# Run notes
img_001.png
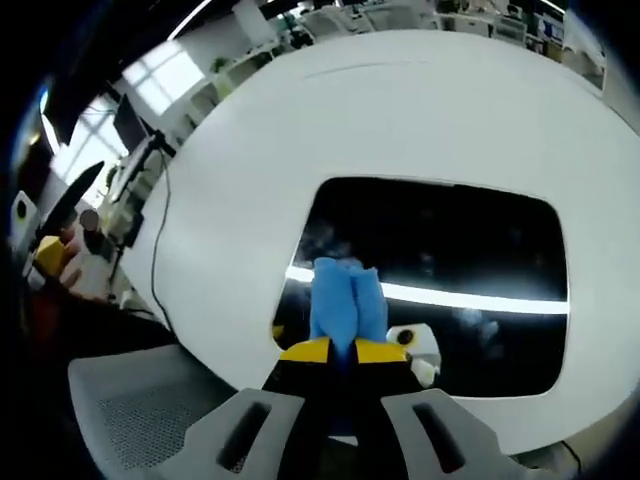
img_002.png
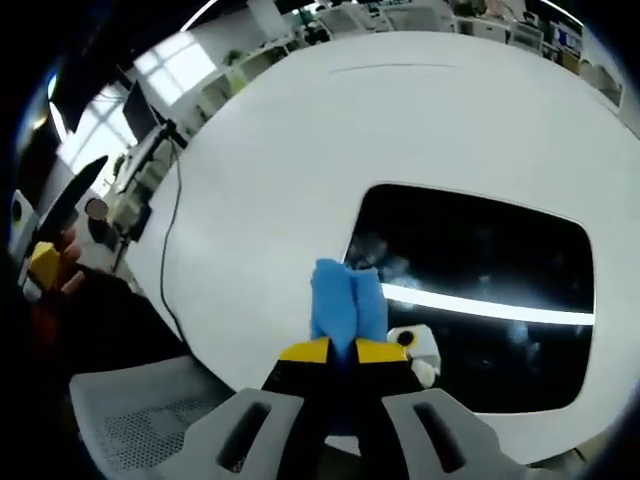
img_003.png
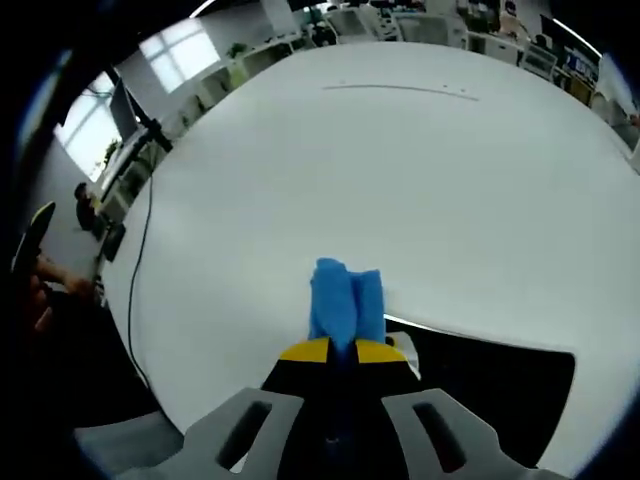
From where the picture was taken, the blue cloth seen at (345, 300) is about 110 millimeters away.
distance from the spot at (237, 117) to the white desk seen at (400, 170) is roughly 401 millimeters
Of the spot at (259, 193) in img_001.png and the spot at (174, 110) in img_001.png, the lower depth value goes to the spot at (259, 193) in img_001.png.
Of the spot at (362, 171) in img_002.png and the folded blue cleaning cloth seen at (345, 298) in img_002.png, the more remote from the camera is the spot at (362, 171) in img_002.png.
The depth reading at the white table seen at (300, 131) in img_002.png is 269 millimeters.
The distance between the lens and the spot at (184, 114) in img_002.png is 3025 millimeters.
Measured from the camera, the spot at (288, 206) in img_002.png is 205 millimeters away.
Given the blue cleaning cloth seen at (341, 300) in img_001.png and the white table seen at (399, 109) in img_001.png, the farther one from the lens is the white table.
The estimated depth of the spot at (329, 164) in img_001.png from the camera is 212 millimeters.
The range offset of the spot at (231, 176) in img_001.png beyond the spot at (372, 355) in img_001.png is 189 millimeters.
